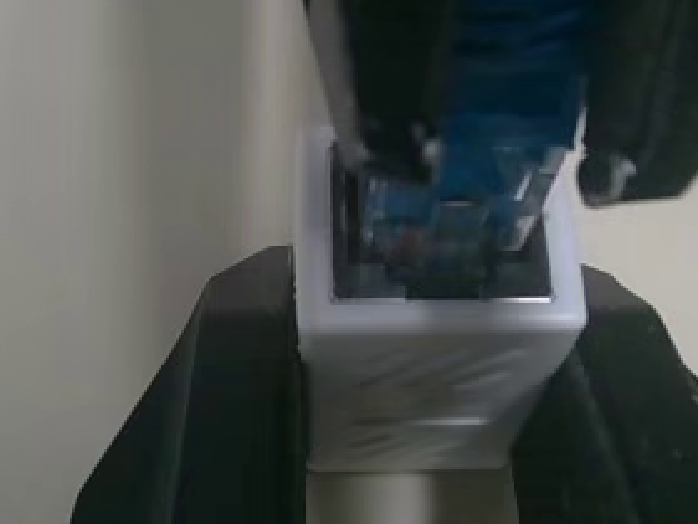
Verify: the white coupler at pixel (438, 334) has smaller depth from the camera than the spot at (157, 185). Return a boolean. true
